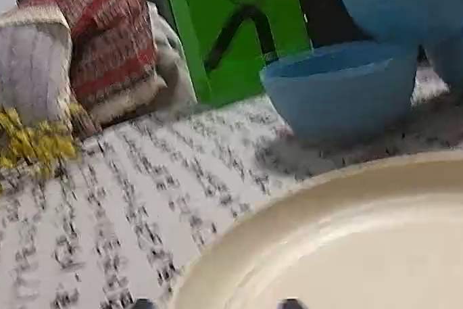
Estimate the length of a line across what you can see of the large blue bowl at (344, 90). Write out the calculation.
Physical size ≈ 12.9 cm
Edges: (274, 105), (415, 79)
Apparent size = √((415 - 274)² + (105 - 79)²) = 143 px
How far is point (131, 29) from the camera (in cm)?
123.9
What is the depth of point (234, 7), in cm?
70.6
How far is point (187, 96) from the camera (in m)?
1.39
